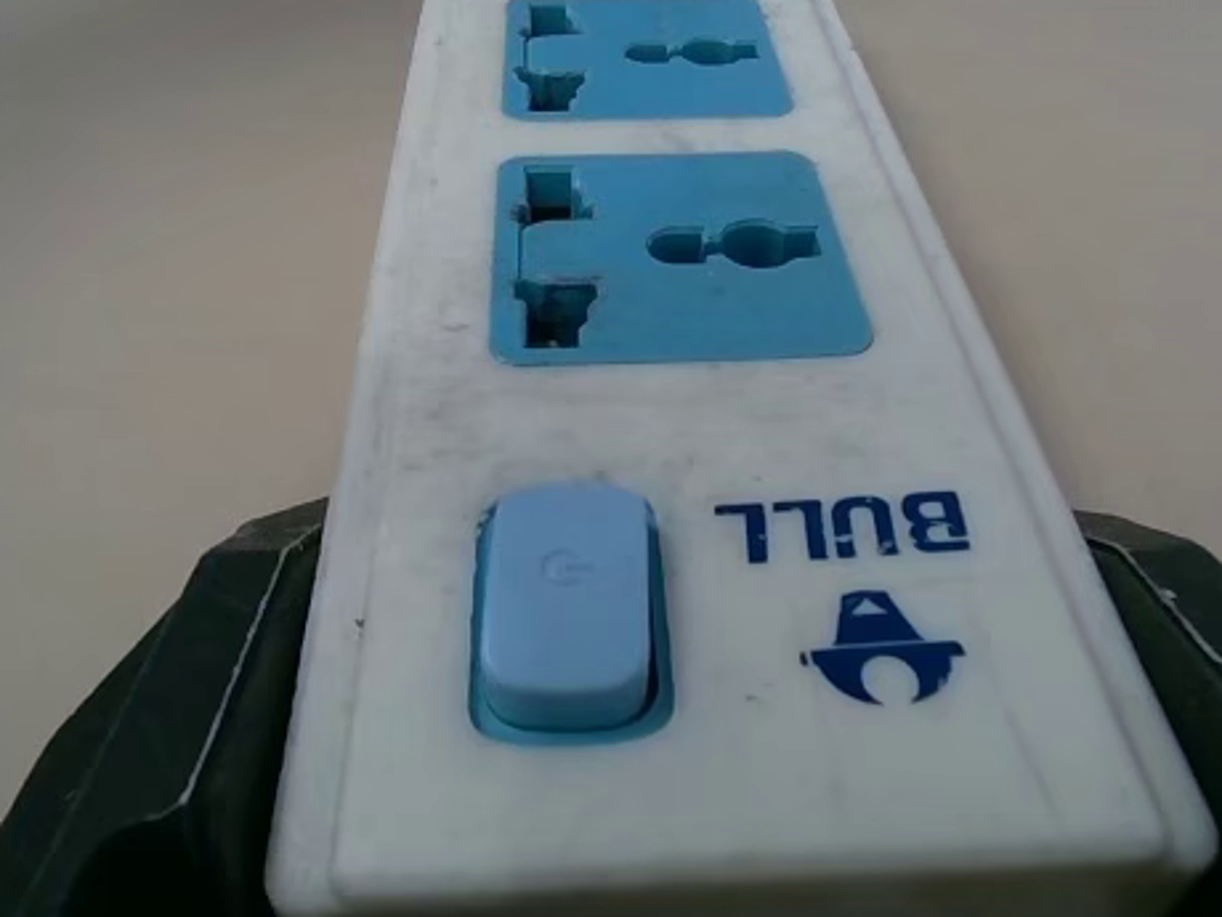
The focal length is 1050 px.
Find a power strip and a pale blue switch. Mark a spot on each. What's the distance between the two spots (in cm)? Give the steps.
Power strip: at (694, 453), depth ≈ 7.9 cm
Pale blue switch: at (564, 639), depth ≈ 6.5 cm
Gap across the image ≈ 1.5 cm
Depth gap = 7.9 - 6.5 = 1.4 cm
Distance = sqrt(gap across the image^2 + depth gap^2) = sqrt(1.5^2 + 1.4^2) = 2.1 cm
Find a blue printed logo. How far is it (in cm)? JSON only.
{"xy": [870, 633], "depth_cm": 6.8}
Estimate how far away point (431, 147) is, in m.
0.114
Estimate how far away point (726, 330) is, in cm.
8.9
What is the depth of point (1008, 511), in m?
0.075
